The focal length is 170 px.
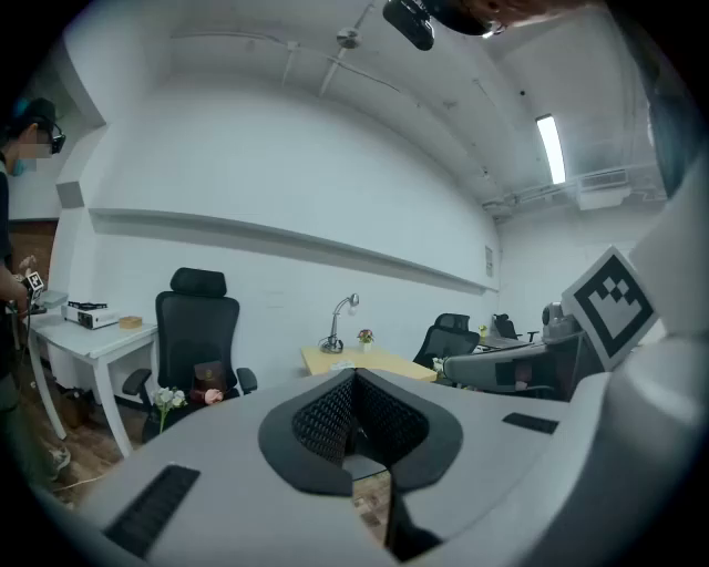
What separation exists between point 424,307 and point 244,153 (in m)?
2.267

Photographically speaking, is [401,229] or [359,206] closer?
[359,206]

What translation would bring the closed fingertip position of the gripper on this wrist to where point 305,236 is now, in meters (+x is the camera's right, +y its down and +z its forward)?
(-0.355, -0.399, 1.043)

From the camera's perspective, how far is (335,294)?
4.456 ft

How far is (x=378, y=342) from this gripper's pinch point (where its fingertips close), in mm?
1542

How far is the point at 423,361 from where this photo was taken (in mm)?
1346

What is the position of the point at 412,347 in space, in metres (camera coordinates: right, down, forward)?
(0.672, 0.716, 1.774)

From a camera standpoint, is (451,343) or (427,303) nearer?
(451,343)

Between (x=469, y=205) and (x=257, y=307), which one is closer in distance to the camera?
(x=257, y=307)

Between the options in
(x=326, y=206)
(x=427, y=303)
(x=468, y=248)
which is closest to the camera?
(x=326, y=206)

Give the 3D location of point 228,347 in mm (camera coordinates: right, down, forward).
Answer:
(-777, 393, 866)

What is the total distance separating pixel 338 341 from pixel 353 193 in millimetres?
1183

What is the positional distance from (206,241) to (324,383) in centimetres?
133.3

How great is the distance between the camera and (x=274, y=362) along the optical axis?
111.1cm

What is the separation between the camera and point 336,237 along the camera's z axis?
121.5cm

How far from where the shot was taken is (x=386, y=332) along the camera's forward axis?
159.4 centimetres

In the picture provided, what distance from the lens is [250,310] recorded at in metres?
1.054

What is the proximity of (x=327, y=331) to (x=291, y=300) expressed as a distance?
37.9 centimetres

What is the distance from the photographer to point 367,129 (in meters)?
1.418

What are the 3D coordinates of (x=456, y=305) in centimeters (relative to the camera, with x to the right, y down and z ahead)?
(154.5, 31.1, 225.4)

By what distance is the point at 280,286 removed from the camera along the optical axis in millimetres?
1157

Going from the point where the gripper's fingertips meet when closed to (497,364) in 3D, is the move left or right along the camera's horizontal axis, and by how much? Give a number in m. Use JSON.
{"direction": "right", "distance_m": 0.107}

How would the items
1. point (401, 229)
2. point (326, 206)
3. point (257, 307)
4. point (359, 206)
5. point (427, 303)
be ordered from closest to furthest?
point (257, 307)
point (326, 206)
point (359, 206)
point (401, 229)
point (427, 303)

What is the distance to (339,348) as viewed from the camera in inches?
41.48

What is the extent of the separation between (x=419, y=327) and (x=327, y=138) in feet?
7.040

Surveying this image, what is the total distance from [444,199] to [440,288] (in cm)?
122.2

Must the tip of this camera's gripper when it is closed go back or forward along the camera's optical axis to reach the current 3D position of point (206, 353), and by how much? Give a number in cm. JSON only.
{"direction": "forward", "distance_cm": 64.9}
